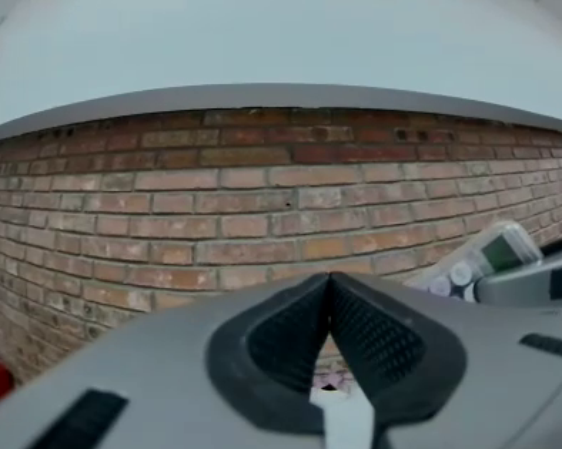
What is the depth value of pixel [415, 46], in m?
0.383 m
What distance separates pixel [458, 207] from the camera, in m?
0.488 m
what is distance of pixel [271, 248] to the camera
I need it in m.
0.503 m
